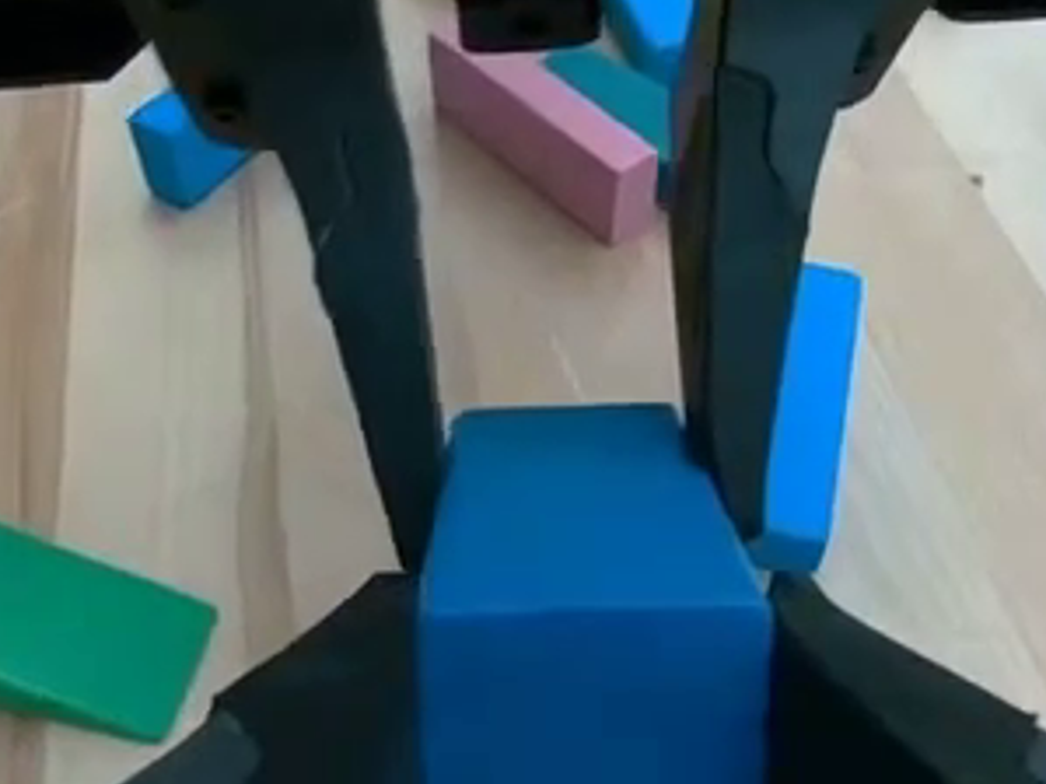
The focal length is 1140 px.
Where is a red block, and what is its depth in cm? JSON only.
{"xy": [554, 138], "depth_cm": 28.1}
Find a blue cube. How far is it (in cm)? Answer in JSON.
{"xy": [176, 166], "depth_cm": 28.6}
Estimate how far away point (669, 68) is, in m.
0.319
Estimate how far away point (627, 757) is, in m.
0.095
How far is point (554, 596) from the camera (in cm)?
9.6
